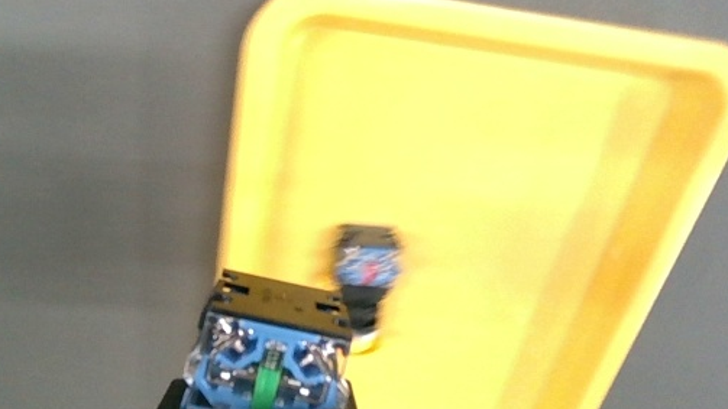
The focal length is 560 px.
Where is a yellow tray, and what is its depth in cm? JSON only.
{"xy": [540, 155], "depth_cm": 32.5}
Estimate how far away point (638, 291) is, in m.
0.34
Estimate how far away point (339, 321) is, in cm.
13.8
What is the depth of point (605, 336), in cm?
35.8
